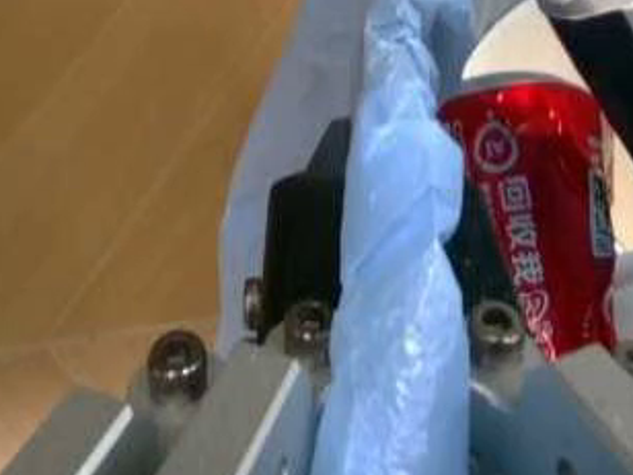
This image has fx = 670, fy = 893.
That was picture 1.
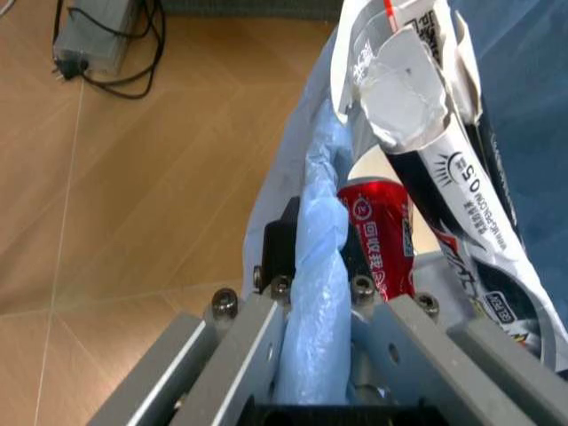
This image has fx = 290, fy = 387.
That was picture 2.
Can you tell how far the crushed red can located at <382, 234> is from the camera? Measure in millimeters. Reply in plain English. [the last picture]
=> Roughly 138 mm from the viewpoint.
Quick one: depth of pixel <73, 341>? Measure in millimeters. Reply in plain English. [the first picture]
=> Approximately 628 mm.
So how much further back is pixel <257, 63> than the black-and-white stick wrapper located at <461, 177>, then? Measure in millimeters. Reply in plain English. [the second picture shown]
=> The gap is 723 mm.
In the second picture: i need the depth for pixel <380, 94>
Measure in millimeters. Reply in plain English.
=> Estimated at 79 mm.
